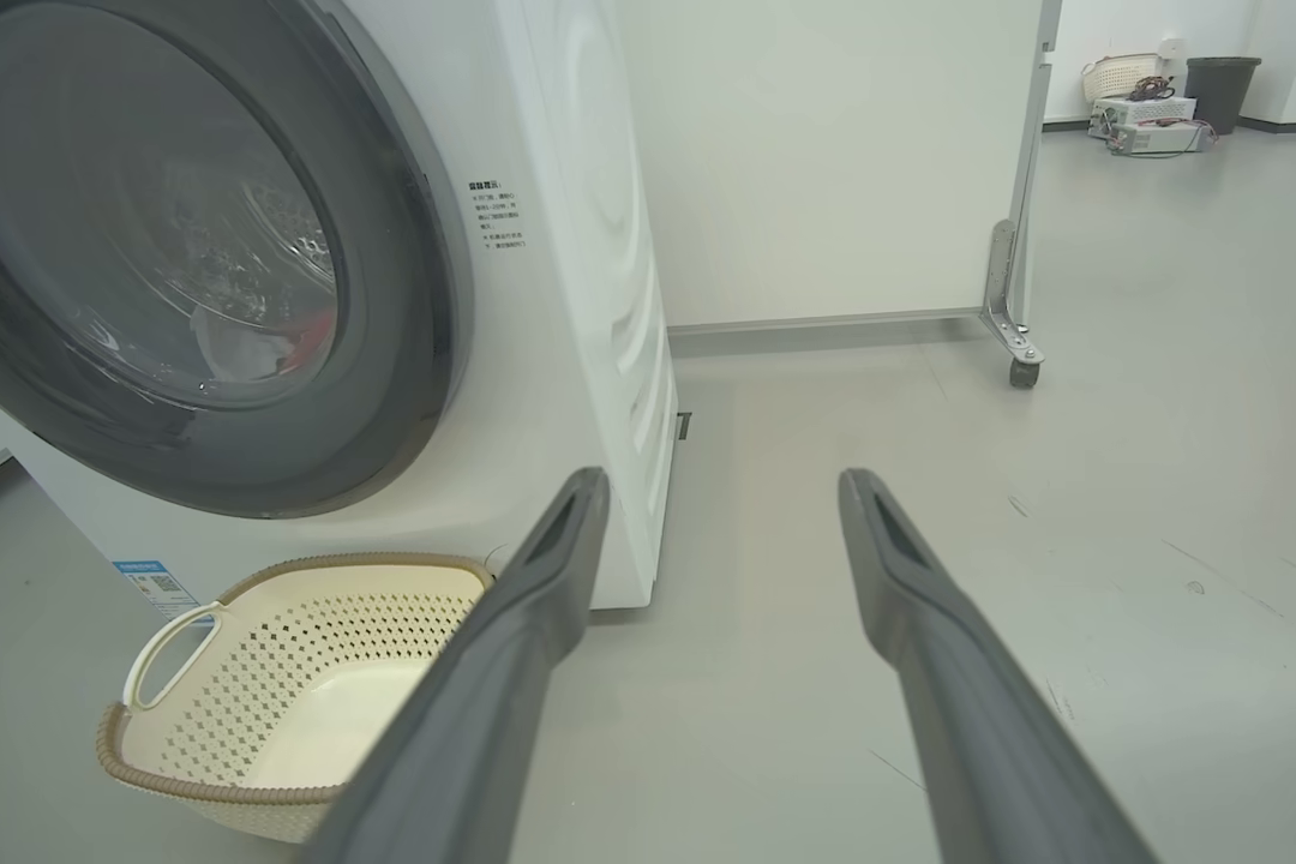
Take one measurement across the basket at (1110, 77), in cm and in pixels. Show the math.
True size ≈ 31.0 cm
Edges: (1082, 86), (1159, 62)
Size in pixels = √((1159 − 1082)² + (86 − 62)²) = 81 px
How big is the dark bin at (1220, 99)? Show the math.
True size ≈ 26.7 cm
Edges: (1218, 133), (1224, 58)
Size in pixels = √((1224 − 1218)² + (133 − 58)²) = 75 px
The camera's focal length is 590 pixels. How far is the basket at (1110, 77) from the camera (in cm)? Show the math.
Depth = focal length × true size / size in pixels = 590 × 31.0 / 81 = 225.8 cm
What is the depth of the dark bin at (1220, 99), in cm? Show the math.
Depth = focal length × true size / size in pixels = 590 × 26.7 / 75 = 210.0 cm
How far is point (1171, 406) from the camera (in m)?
0.91
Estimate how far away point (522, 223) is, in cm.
40.5
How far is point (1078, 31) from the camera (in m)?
2.30
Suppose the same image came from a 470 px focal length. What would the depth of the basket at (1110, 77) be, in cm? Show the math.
Depth = focal length × true size / size in pixels = 470 × 31.0 / 81 = 179.9 cm
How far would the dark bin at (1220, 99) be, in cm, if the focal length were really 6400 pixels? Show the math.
Depth = focal length × true size / size in pixels = 6400 × 26.7 / 75 = 2278.4 cm
